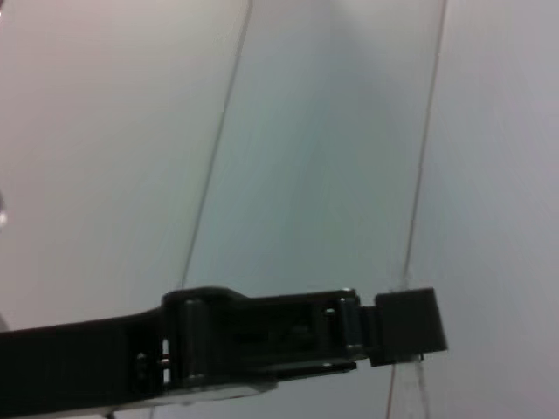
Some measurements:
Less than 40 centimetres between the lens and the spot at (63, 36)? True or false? false
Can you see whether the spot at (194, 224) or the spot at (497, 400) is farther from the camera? spot at (194, 224)
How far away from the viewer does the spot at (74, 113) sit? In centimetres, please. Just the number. 76.8
